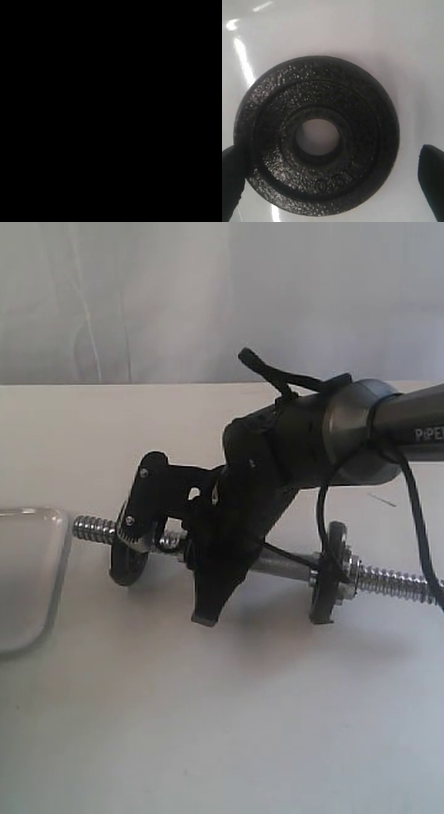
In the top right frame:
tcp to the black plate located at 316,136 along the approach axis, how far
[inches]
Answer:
Roughly 1.2 inches.
